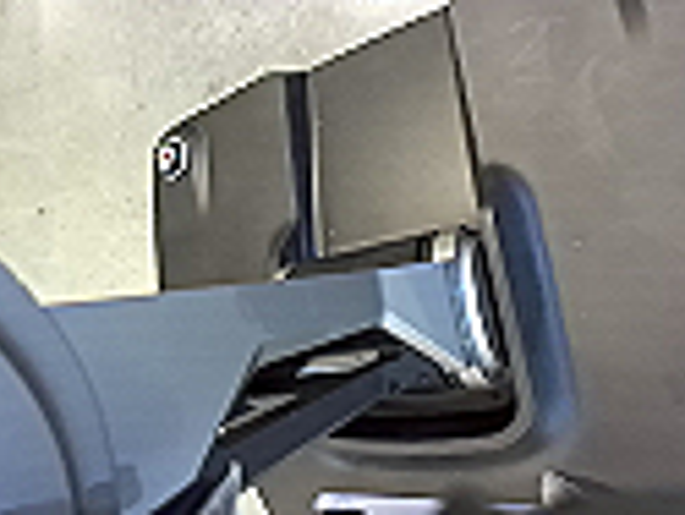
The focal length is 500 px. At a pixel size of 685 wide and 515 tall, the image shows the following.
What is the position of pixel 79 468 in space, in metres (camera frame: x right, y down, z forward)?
(-0.063, 0.050, 0.115)

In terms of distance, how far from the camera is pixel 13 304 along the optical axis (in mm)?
107

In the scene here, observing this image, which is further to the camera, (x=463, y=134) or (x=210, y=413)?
(x=463, y=134)

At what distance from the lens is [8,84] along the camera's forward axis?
1286 mm

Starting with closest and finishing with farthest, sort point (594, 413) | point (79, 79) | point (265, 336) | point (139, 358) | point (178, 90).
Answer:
point (139, 358), point (265, 336), point (594, 413), point (178, 90), point (79, 79)

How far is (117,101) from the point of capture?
3.538 ft

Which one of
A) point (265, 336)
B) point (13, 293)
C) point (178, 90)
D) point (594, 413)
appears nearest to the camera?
point (13, 293)

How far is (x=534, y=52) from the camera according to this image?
0.417 m

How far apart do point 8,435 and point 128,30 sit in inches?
45.99

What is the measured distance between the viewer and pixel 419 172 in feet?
1.619

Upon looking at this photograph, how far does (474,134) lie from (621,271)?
16.2 centimetres

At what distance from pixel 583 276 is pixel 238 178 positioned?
0.376 m

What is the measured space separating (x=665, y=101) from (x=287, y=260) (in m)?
0.351

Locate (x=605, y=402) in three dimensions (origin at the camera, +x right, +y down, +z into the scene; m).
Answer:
(0.186, 0.103, 0.358)

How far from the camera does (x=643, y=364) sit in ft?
1.152

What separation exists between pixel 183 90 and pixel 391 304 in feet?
2.834

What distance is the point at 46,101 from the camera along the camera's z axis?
1204mm

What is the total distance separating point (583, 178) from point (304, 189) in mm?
275

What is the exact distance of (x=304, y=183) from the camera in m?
0.544

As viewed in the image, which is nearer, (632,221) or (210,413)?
(210,413)

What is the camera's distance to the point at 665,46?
1.228 ft

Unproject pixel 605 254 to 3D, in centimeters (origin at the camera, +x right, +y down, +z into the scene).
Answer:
(19.3, -0.2, 37.1)

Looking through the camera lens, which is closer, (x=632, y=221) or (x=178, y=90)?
(x=632, y=221)
